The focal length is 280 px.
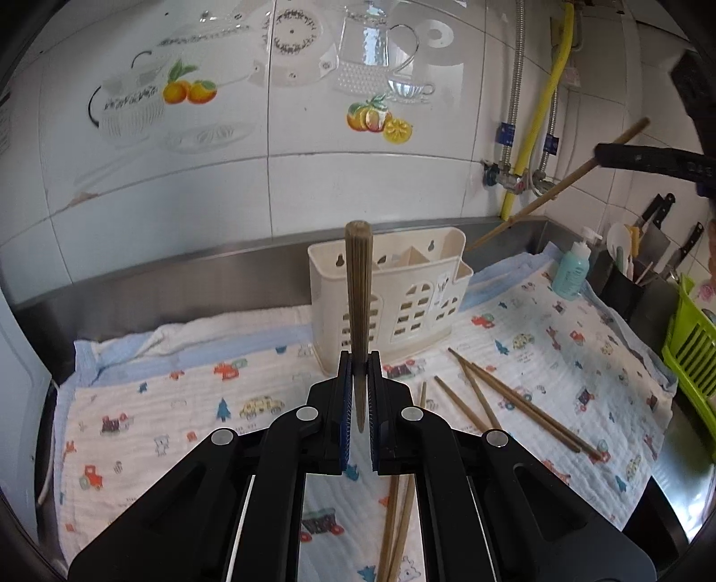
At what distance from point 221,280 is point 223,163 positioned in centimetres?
14.7

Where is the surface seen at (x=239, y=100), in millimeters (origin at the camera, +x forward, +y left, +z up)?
(234, 137, 212)

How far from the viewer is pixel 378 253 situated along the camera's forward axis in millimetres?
310

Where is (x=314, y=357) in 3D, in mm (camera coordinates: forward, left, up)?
(334, 58, -85)

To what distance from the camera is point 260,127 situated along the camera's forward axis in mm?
265

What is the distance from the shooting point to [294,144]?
0.294 metres

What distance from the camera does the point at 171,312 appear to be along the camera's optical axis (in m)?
0.311

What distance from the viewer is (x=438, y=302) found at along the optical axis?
0.310m

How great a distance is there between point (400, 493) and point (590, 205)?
684 mm

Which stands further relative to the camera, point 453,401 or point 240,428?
point 453,401

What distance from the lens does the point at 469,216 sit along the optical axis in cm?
48.1

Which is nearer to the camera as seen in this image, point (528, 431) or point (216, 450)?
point (216, 450)

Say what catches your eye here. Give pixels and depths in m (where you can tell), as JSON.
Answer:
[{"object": "cream utensil holder", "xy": [403, 291], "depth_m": 0.269}, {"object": "brown chopstick", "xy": [358, 291]}, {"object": "green rack", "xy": [694, 354]}, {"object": "printed cloth", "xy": [179, 403], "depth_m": 0.248}, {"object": "teal soap bottle", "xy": [571, 269], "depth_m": 0.455}]

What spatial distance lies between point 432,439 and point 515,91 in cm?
50.4

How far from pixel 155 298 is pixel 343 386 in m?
0.331

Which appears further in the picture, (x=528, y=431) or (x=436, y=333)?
(x=436, y=333)

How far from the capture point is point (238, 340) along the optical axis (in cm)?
33.4

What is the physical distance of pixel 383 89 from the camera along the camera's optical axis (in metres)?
0.291
